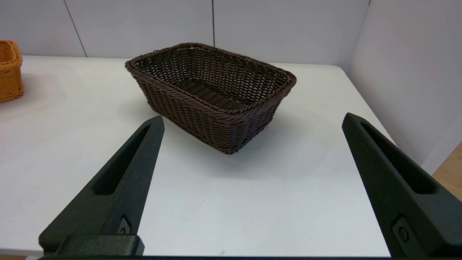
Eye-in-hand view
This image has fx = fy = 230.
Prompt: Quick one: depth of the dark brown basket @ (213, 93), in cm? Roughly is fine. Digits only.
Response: 53

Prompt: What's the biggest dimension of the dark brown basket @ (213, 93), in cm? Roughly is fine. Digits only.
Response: 29

